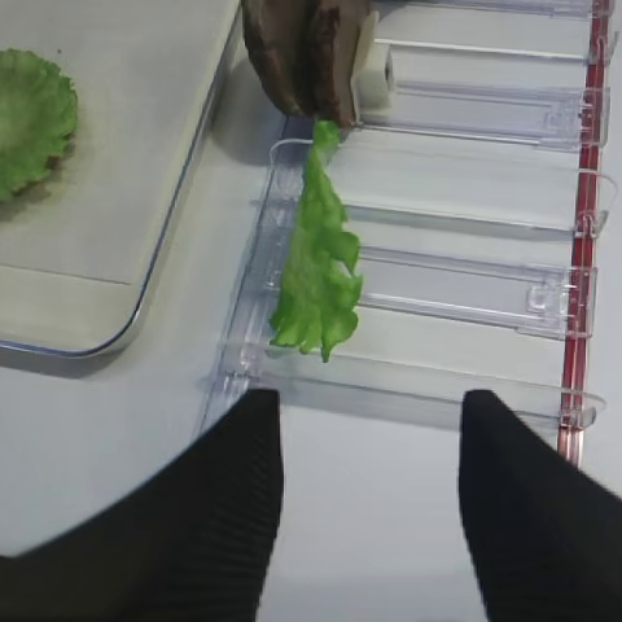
**Fingertips to the lettuce at [16, 100]: how far? (Unit: centimeters) Say it as you would aloud.**
Thirty-seven centimetres

